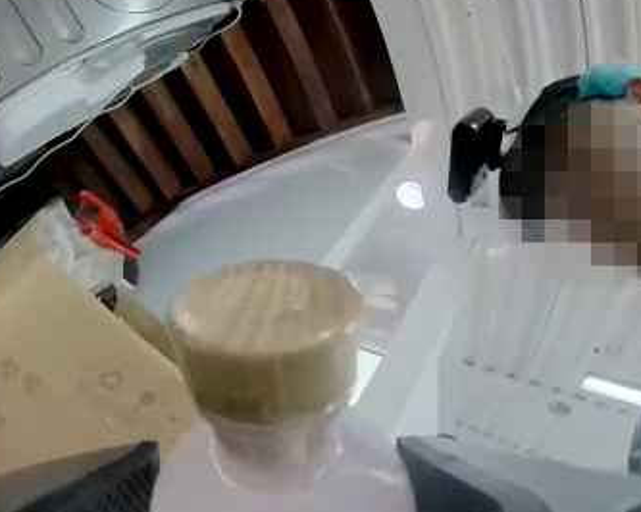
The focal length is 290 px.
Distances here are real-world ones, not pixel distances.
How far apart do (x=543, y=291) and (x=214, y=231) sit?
228.9cm

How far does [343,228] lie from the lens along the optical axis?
1.134 meters

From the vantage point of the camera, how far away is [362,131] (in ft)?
6.267

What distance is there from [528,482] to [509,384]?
11.779 feet

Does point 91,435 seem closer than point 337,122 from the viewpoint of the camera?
Yes

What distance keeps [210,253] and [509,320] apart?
238.7 cm

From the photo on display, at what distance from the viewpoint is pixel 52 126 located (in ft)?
1.665

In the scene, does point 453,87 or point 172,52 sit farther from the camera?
point 453,87

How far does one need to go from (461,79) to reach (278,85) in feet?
3.119

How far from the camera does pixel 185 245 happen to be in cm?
160.3

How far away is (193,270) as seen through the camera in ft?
4.322

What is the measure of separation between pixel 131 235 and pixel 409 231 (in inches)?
83.23

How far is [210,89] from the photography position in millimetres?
1524

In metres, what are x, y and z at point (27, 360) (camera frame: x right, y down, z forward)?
(-0.328, 0.106, 0.216)

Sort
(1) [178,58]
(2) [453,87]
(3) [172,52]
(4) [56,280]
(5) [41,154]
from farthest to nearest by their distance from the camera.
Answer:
(2) [453,87]
(1) [178,58]
(3) [172,52]
(5) [41,154]
(4) [56,280]

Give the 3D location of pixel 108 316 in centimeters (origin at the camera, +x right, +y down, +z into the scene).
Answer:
(-25.4, 6.6, 28.9)

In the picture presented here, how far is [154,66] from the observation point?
80.6 centimetres

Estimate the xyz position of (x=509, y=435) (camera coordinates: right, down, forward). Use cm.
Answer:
(276.3, 240.5, 330.9)

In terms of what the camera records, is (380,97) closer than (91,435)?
No

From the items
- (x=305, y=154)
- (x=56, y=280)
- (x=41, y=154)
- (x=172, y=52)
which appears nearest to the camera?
(x=56, y=280)

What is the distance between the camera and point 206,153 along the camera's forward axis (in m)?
1.804

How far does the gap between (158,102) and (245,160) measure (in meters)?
0.632

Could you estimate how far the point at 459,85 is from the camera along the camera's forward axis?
1.286 meters
